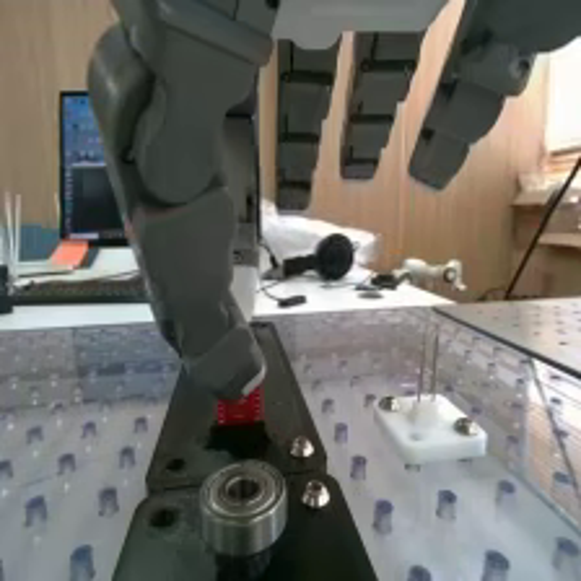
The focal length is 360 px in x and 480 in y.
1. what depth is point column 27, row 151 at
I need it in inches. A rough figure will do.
About 91 in.
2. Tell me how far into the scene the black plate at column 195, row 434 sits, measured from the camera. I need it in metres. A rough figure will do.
The depth is 0.15 m.
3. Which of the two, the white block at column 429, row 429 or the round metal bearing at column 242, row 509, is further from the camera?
the white block
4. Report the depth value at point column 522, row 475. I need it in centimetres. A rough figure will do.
Looks like 14 cm.
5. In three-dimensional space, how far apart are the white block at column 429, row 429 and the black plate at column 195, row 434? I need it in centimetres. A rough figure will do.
Looks like 10 cm.
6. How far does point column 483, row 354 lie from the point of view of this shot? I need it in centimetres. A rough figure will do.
Roughly 26 cm.
